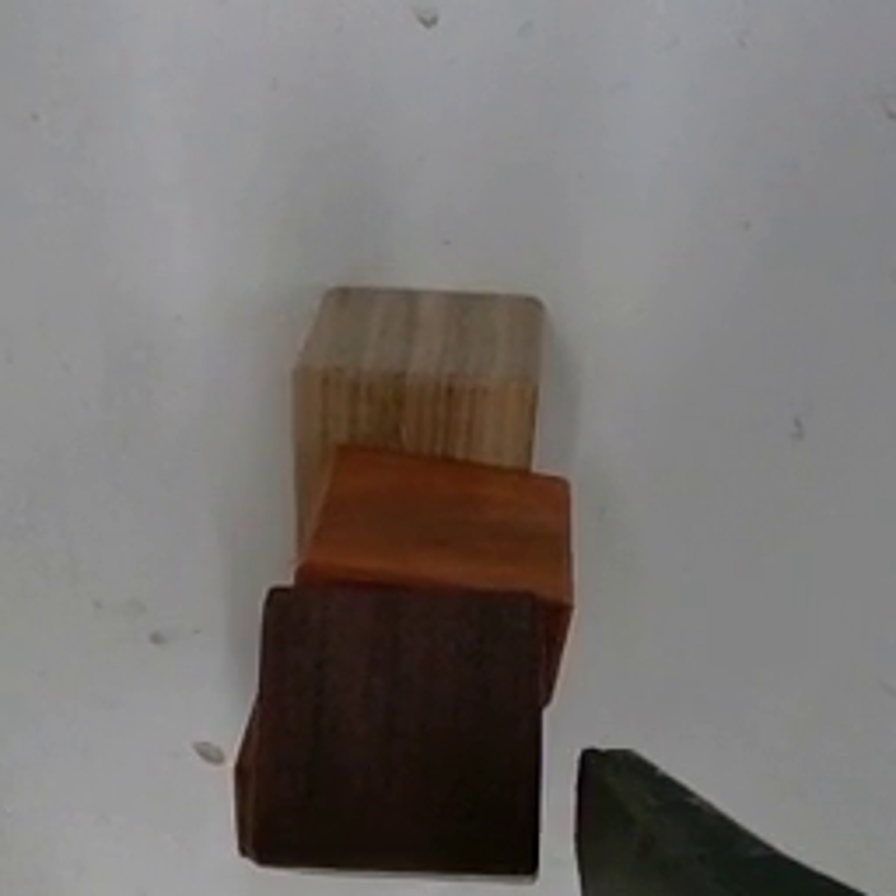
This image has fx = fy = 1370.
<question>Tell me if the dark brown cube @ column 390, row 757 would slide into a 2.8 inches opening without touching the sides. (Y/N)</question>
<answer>Y.</answer>
